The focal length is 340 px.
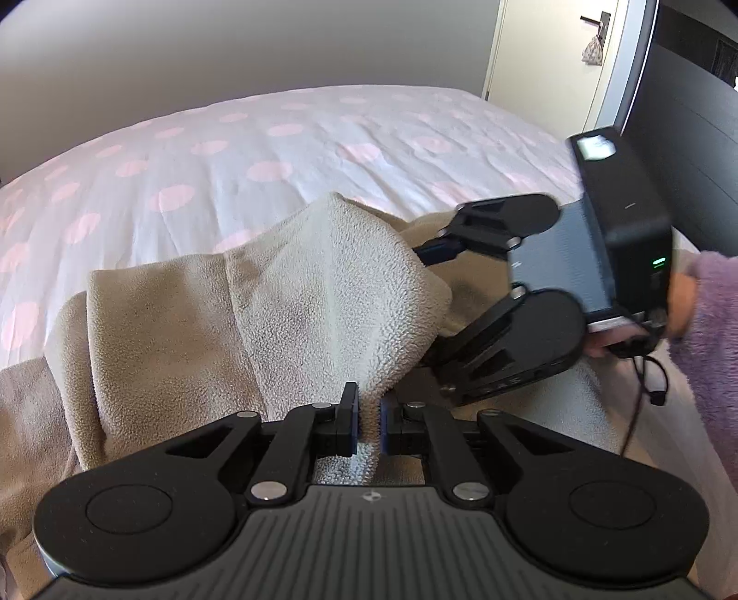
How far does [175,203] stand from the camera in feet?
1.23

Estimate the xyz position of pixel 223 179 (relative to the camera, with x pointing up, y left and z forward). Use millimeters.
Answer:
(184, 197, 417)

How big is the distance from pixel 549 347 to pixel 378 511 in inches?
5.68

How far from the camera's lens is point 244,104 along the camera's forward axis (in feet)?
2.26

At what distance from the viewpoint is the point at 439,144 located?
54.1cm

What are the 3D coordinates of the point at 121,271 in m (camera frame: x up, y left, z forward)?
(0.034, 0.194, 0.220)

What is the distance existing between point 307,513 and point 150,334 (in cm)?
20.3

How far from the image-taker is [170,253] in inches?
12.31

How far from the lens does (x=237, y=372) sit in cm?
20.4

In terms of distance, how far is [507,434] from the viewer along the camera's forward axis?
83 mm

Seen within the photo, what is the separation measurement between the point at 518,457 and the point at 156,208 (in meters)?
0.46

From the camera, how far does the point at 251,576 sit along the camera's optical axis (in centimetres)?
3.9

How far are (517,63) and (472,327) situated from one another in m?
2.12

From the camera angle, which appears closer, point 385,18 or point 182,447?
point 182,447

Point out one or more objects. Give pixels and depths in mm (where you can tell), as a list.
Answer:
- door [553,55]: 1248 mm
- purple fleece sleeve [711,323]
- beige fleece garment [193,323]: 220 mm
- bed cover [276,153]: 476 mm
- dark cabinet [692,115]

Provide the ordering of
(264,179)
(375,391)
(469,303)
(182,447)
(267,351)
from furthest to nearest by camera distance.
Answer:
(264,179)
(469,303)
(267,351)
(375,391)
(182,447)

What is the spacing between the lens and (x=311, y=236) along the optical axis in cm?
23.6

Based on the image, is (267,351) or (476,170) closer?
(267,351)
